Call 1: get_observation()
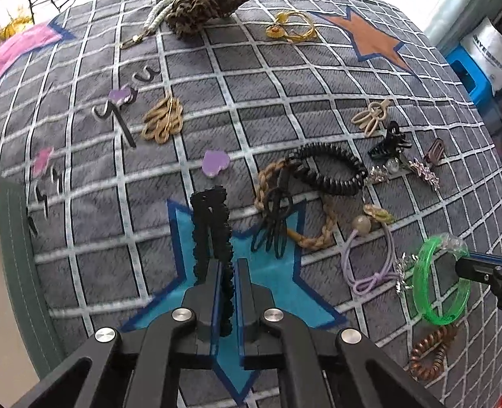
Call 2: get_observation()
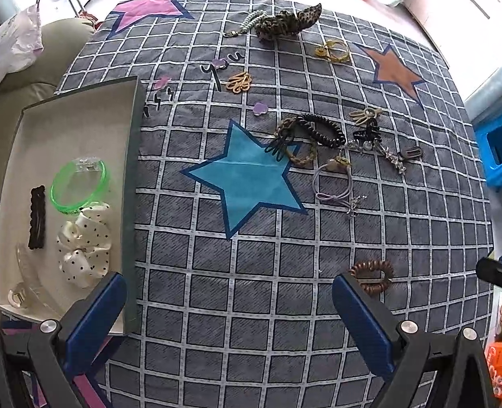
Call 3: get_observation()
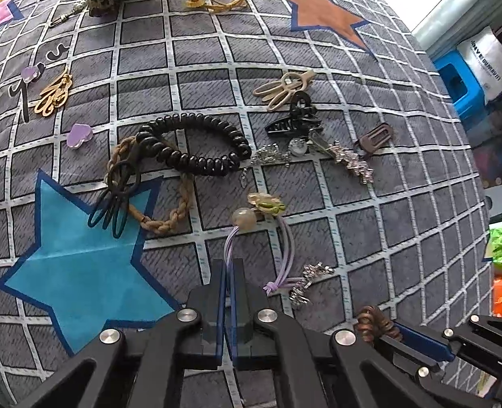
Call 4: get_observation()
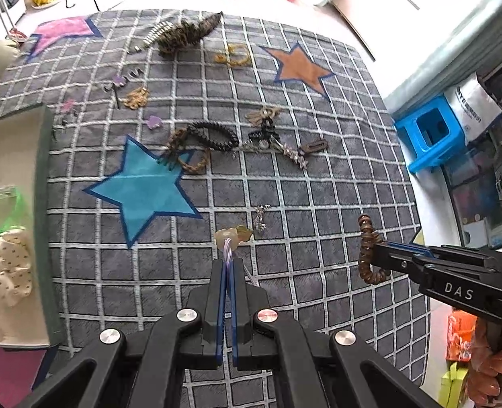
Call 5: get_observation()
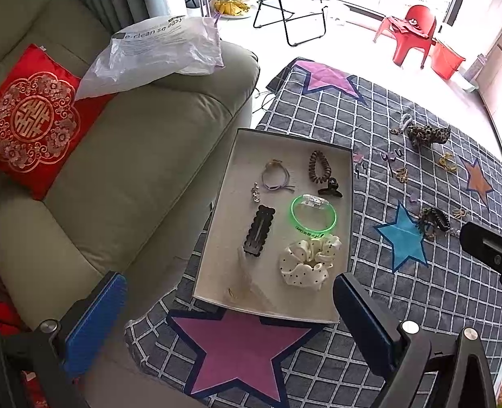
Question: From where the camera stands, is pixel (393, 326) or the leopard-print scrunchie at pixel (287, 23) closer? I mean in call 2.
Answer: Pixel (393, 326) is the nearer one.

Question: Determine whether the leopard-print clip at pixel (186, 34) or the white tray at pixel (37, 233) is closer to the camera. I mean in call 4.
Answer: The white tray sits closer.

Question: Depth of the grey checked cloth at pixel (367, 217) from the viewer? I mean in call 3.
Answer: Roughly 16.6 cm.

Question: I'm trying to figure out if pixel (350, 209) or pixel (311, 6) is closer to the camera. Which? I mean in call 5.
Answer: Looks like pixel (350, 209).

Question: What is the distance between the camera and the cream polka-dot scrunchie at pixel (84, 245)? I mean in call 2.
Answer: Depth: 19.2 cm.

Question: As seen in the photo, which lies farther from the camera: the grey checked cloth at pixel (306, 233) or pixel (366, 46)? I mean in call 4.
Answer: Pixel (366, 46) lies farther out.

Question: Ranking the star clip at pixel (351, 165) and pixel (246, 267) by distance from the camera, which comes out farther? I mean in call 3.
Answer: Farther: the star clip at pixel (351, 165)

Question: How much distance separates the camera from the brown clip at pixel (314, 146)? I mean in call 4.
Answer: Roughly 34.5 cm from the viewpoint.

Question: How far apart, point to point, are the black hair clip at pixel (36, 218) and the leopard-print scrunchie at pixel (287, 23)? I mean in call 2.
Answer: Roughly 43.6 cm.

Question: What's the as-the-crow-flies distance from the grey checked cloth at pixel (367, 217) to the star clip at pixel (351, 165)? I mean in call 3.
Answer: Looks like 3.9 cm.

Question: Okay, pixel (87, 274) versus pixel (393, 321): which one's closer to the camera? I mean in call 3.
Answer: It looks like pixel (87, 274) is nearer.

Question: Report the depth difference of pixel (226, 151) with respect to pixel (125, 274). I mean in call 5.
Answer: Approximately 19.3 cm.

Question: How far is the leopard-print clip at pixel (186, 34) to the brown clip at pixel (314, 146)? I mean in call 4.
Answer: Looks like 25.8 cm.

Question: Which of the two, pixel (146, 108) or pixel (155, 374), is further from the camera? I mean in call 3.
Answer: It's pixel (146, 108).

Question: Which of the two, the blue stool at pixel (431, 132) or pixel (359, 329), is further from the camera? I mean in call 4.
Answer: The blue stool at pixel (431, 132).

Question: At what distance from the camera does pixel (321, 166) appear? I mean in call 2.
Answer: The depth is 26.8 cm.

